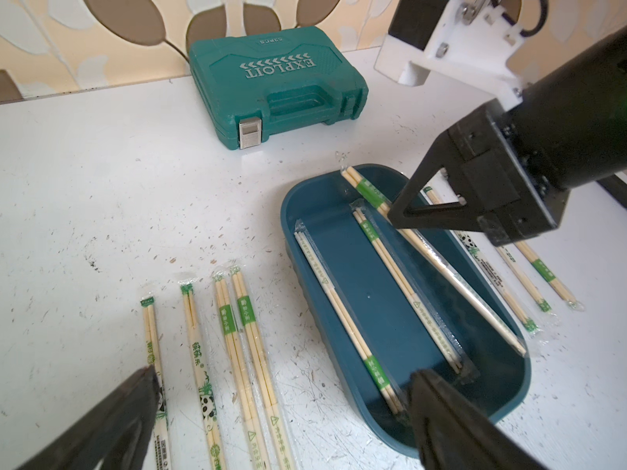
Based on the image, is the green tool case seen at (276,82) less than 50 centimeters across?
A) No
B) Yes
B
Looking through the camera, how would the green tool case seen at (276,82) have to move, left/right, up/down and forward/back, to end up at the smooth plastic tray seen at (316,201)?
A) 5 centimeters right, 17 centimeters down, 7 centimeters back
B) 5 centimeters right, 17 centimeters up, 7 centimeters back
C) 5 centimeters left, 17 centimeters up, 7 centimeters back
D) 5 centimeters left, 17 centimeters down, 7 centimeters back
A
